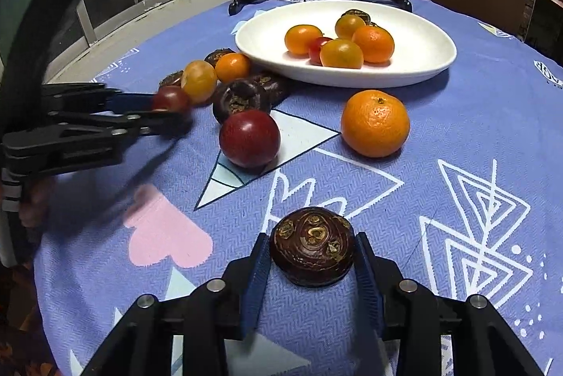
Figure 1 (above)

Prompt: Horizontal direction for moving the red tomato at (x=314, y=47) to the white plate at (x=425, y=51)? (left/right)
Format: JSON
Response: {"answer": "right"}

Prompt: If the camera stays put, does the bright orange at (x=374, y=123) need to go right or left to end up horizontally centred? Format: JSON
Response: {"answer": "left"}

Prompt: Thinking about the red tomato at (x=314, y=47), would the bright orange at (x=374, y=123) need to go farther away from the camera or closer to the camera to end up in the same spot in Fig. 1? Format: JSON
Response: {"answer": "farther"}

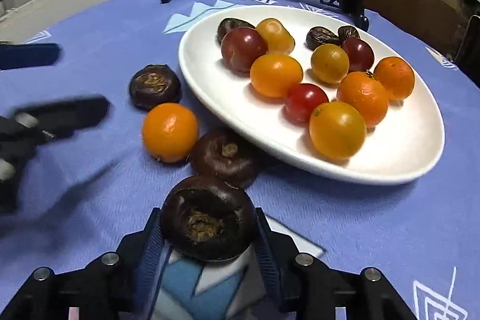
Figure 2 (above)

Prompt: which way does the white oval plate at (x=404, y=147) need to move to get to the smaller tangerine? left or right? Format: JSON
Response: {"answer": "left"}

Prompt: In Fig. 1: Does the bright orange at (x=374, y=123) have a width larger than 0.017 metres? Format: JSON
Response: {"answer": true}

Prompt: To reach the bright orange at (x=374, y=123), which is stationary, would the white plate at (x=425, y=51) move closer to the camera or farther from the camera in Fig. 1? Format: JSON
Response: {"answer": "closer"}

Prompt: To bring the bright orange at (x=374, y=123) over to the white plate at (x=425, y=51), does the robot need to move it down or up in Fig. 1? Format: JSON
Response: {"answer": "up"}

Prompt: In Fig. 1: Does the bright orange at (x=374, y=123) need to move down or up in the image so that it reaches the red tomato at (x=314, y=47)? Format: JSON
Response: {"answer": "up"}

